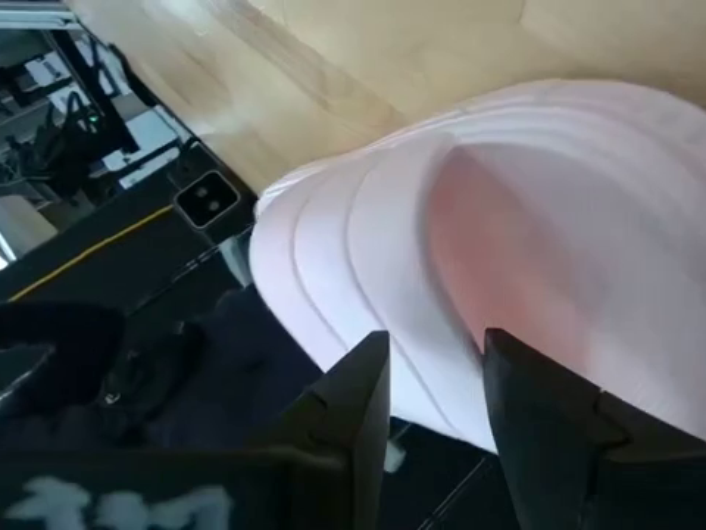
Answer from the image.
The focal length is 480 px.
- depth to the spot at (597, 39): 0.085 metres
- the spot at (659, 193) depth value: 0.079 metres
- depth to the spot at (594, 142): 0.085 metres
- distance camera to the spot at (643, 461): 0.047 metres
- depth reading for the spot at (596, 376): 0.111 metres
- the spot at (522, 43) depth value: 0.100 metres
